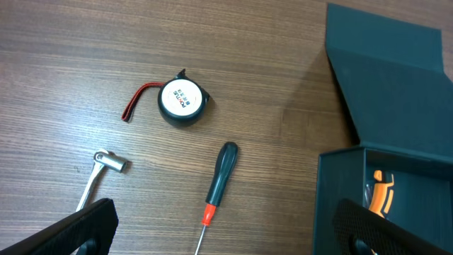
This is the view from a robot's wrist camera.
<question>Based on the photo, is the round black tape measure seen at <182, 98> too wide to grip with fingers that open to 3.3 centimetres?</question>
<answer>Yes.</answer>
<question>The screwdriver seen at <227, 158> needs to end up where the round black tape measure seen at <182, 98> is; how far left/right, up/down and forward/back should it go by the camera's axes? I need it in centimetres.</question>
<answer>5.0 centimetres to the left, 6.8 centimetres up and 1.2 centimetres back.</answer>
